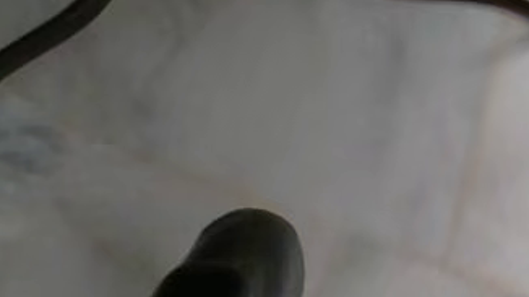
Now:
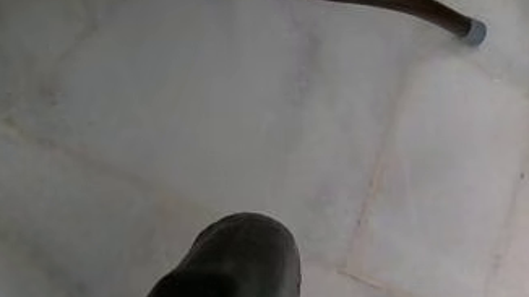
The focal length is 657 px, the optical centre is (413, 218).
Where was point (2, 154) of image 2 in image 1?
[105, 172]
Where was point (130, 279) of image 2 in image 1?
hidden
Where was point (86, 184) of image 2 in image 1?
[188, 196]
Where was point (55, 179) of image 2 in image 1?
[158, 193]
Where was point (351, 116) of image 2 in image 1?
[440, 113]
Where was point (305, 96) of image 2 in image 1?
[395, 97]
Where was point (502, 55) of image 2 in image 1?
out of view
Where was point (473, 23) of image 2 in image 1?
out of view
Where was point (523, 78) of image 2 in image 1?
out of view
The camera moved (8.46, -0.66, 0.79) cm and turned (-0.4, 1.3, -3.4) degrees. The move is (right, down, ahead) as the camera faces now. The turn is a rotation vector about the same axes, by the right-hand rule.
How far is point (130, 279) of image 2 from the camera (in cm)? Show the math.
Match in image 1: hidden, so can't triangulate
Depth by eye ≈ 64.4 cm
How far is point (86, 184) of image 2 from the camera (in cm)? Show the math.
Match in image 1: (188, 196)
Lens distortion: small
Without the rotation = (188, 196) rotated by (0.4, -1.3, 3.4) degrees = (173, 177)
Parallax in x = 173 - 86 = 87 px
Pixels from centre = 173 - 413 = -240 px
Depth = (focal length · move right - pixels from centre · move ahead) / parallax = (657 · 8.46 - (-240) · 0.79) / 87 = (5558.22 - (-189.6)) / 87 = 5747.82 / 87 = 66.1 cm
